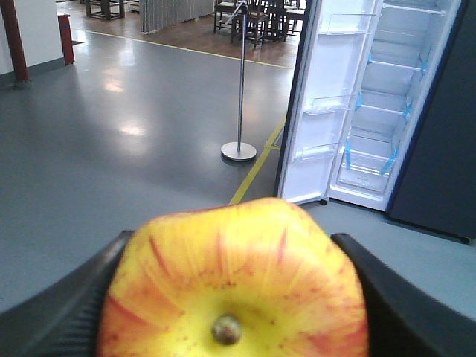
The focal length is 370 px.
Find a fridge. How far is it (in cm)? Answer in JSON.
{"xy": [341, 137], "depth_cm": 202.0}
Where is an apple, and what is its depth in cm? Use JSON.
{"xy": [245, 279], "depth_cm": 8.6}
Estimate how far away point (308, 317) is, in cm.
8.5
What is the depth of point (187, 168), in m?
2.550
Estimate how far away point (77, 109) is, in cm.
329.1
